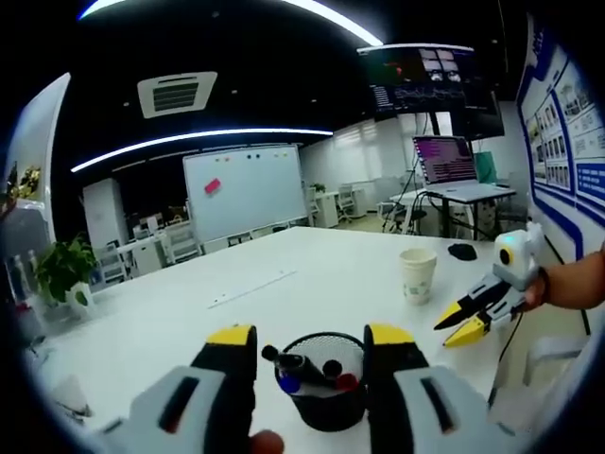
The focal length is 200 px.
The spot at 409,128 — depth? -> 3.916 m.
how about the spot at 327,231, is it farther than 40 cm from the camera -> Yep.
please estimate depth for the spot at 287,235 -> 1.124 m.
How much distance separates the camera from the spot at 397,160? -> 4.459 m.
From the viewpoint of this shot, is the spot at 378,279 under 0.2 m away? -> Nope.
